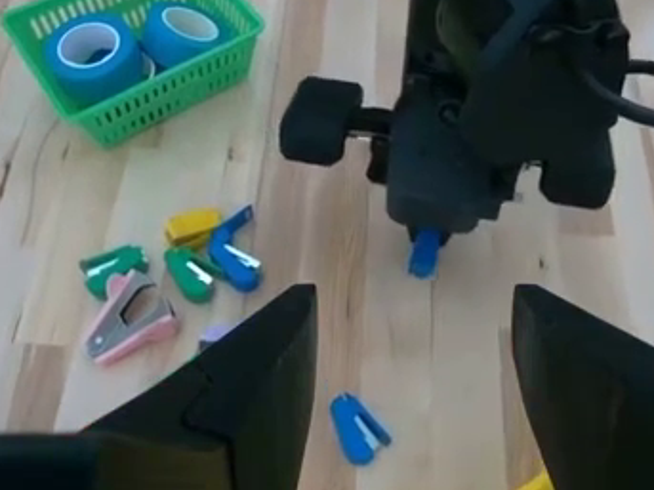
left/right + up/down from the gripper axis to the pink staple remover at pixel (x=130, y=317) It's 15.5 centimeters left and 14.2 centimeters down in the gripper's frame.
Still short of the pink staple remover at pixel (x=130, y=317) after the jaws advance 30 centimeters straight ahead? No
